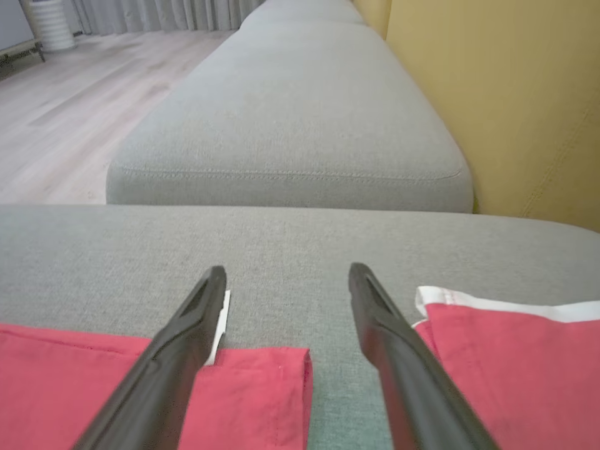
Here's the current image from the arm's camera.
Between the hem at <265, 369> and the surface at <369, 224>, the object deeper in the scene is the surface at <369, 224>.
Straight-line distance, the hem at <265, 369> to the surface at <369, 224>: 7 inches.
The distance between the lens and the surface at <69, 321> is 7 inches.
